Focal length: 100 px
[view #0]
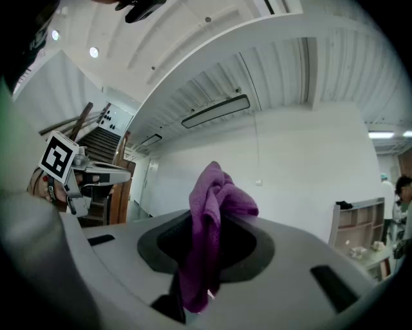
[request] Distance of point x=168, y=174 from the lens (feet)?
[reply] 8.5 feet
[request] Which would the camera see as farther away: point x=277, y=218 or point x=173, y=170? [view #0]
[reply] point x=173, y=170
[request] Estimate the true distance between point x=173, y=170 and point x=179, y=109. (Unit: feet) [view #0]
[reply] 5.0 feet
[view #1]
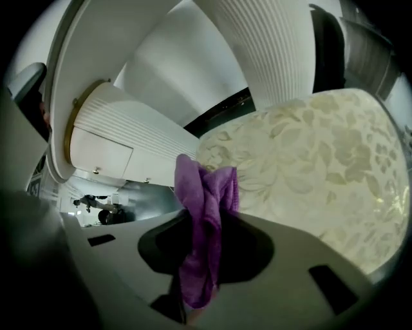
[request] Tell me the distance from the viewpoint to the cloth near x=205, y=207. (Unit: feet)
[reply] 0.3 feet
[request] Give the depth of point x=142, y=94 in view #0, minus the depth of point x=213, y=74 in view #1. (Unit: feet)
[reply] 5.0 feet
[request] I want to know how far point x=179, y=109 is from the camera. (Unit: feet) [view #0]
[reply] 5.7 feet
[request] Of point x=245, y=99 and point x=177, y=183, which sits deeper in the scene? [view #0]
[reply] point x=177, y=183
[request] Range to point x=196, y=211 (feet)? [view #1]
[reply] 0.3 feet
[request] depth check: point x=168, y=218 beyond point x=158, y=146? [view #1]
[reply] no
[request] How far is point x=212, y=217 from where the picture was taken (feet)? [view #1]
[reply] 0.3 feet
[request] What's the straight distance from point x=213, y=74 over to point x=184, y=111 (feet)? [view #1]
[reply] 1.1 feet
